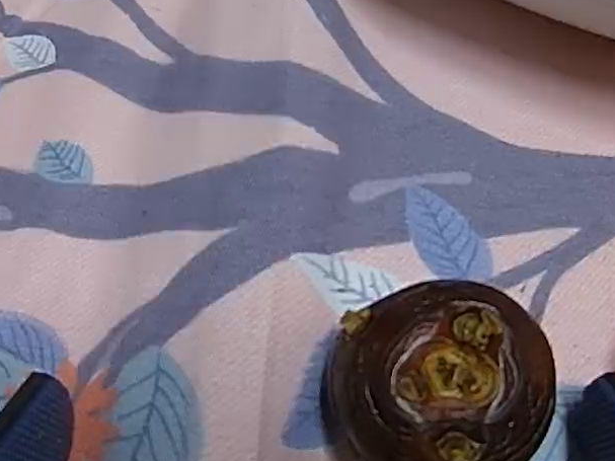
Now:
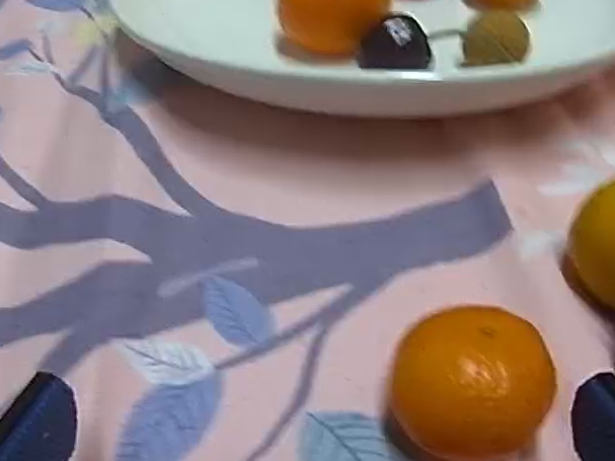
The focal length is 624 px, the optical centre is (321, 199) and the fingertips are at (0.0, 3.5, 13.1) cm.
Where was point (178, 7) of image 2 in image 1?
out of view
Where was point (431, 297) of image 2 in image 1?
out of view
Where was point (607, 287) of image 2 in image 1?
out of view
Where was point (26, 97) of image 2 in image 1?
out of view
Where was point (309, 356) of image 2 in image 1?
[533, 309]
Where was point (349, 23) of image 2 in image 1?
out of view
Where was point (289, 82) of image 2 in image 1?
out of view
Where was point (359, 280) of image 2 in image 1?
[586, 224]
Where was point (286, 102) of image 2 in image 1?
out of view
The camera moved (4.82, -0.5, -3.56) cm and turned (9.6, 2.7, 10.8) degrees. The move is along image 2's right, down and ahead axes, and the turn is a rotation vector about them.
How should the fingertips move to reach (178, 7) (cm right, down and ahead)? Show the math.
Match in image 1: out of view, so can't triangulate
Estimated depth ≈ 27.9 cm
Right of the camera ≈ -6.7 cm
Down from the camera ≈ -9.0 cm
Offset = (right, down, depth) - fingertips = (-6.7, -9.0, 27.9) - (0.0, 3.5, 13.1) = (-6.7, -12.5, 14.8) cm
Between the fingers? no
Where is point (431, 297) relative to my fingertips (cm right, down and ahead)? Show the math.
Match in image 1: out of view, so can't triangulate
Estimated depth ≈ 16.9 cm
Right of the camera = (x - centre x) * depth / focal length = (431 - 321) * 16.9 / 624 = 3.0 cm
Down from the camera = (y - centre y) * depth / focal length = (297 - 199) * 16.9 / 624 = 2.7 cm
Offset = (right, down, depth) - fingertips = (3.0, 2.7, 16.9) - (0.0, 3.5, 13.1) = (3.0, -0.8, 3.8) cm
Between the fingers? no
